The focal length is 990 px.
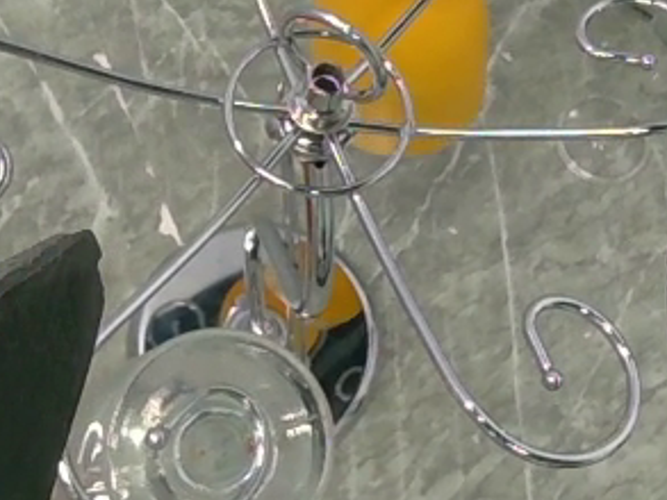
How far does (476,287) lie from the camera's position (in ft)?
2.05

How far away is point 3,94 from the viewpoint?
2.061 feet

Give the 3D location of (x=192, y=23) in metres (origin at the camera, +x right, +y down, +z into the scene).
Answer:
(-0.094, -0.153, 0.661)

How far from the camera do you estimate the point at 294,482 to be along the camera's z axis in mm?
250

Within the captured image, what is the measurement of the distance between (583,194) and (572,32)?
0.13 m

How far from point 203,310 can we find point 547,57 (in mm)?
304

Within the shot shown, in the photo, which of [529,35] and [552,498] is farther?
[529,35]

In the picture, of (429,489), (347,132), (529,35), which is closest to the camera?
(347,132)

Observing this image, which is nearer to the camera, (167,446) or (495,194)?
(167,446)

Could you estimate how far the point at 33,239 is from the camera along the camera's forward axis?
602mm

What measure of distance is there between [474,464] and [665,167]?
250 mm

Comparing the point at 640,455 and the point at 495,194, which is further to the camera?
the point at 495,194

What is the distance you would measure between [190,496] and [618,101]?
0.52 m

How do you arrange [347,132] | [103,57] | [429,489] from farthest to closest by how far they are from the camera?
[103,57] > [429,489] > [347,132]

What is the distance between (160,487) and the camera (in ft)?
0.80

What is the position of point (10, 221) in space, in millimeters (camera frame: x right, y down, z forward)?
(-191, -18, 604)

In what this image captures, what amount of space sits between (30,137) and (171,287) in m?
0.14

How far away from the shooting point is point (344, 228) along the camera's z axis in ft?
2.06

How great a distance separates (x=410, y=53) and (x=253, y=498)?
8.14 inches

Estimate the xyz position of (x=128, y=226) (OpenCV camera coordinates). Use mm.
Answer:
(-123, -16, 612)

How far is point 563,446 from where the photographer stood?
0.60 m

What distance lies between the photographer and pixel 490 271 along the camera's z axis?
63.0cm

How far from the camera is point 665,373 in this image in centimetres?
62.3
